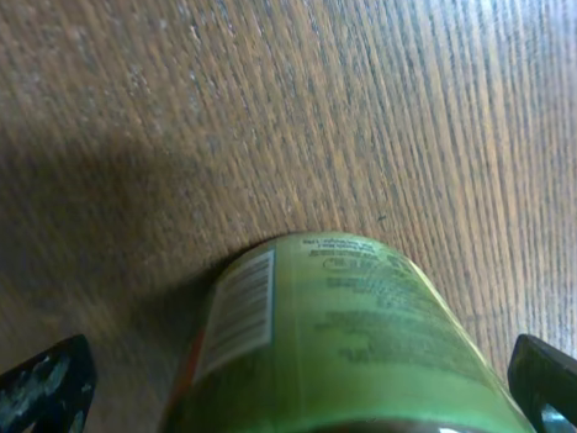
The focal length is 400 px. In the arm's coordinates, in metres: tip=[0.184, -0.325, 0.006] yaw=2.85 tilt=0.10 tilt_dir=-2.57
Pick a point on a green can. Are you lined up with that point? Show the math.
Green can: pixel (335, 350)
Spot straight below the gripper: (301, 314)
Error right in the image ≈ 0.002 m
Error up in the image ≈ 0.028 m, ignoring height (the point only appears below the landing spot because of the viewpoint)
Image right, in the arm's axes = (cos(yaw), sin(yaw)) = (cos(2.85), sin(2.85)) = (-0.958, 0.287)
Image up, in the arm's axes = (-sin(yaw), cos(yaw)) = (-0.287, -0.958)
Move = error right * image right + error up * image up = 0.002 * (-0.958, 0.287) + 0.028 * (-0.287, -0.958) = (-0.010, -0.026) m
New position = tip + move = (0.184, -0.325) + (-0.010, -0.026) = (0.174, -0.351) m
Length of the move = sqrt((-0.010)^2 + (-0.026)^2) = 0.028 m
Lined up (within 0.02 m)? 0.028 >= 0.02, so no
